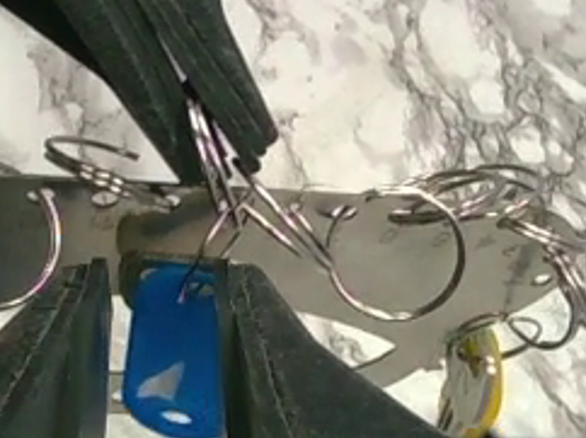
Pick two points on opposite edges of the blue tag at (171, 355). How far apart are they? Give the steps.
Actual size ≈ 2.7 cm
Opposite edges: (171, 267), (171, 436)
Size in pixels = 436 - 267 = 169 px
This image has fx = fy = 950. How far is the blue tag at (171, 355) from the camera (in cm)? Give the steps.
Depth = focal length * actual size / size in pixels = 950 * 2.7 / 169 = 15.2 cm
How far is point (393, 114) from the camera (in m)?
0.582
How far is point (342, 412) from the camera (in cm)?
8.6
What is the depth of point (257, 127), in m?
0.144
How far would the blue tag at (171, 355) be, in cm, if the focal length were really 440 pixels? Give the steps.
Depth = focal length * actual size / size in pixels = 440 * 2.7 / 169 = 7.0 cm
